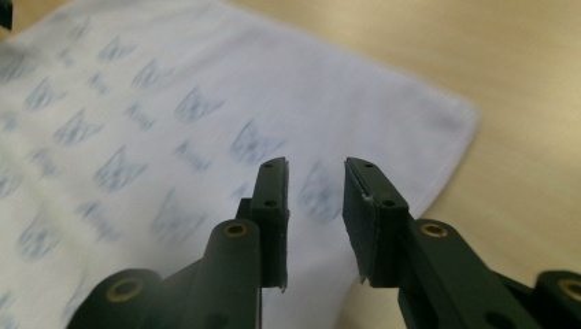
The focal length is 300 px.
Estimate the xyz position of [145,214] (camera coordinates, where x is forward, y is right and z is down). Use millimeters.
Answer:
(171, -83, 29)

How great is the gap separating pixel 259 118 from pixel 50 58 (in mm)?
217

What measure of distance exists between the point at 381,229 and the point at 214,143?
0.141m

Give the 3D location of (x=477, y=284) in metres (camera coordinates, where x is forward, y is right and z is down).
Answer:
(0.054, 0.034, 0.022)

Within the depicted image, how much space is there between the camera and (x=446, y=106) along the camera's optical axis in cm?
18.3

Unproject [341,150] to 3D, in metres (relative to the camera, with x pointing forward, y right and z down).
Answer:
(0.178, 0.031, -0.008)

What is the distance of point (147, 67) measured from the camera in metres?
0.240

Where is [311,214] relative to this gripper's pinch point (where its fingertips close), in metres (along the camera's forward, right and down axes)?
(0.048, 0.003, 0.020)

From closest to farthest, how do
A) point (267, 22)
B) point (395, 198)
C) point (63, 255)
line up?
point (395, 198) → point (63, 255) → point (267, 22)

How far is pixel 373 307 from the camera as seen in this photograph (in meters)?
0.135

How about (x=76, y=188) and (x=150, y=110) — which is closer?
(x=76, y=188)

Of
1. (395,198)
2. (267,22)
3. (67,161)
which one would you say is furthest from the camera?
(267,22)

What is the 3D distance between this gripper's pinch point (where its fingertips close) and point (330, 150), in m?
0.070

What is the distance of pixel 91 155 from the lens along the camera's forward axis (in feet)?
0.656

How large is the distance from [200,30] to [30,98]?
14.8 cm

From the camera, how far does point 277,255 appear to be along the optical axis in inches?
2.98

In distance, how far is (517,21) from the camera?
0.214 meters

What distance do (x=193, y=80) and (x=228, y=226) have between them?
0.182 meters

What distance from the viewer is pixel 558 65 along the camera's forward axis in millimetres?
189

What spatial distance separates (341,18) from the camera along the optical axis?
9.38 inches

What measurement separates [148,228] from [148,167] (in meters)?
0.041

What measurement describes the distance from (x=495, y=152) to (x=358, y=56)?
109 mm

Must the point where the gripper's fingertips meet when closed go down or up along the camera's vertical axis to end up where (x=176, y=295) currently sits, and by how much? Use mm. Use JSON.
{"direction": "down", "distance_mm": 19}

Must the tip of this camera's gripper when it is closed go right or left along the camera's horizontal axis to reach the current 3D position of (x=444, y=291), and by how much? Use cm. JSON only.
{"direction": "right", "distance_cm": 1.9}

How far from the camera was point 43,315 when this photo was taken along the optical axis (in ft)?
0.484

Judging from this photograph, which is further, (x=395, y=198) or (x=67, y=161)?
(x=67, y=161)

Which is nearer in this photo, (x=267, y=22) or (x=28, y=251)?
(x=28, y=251)
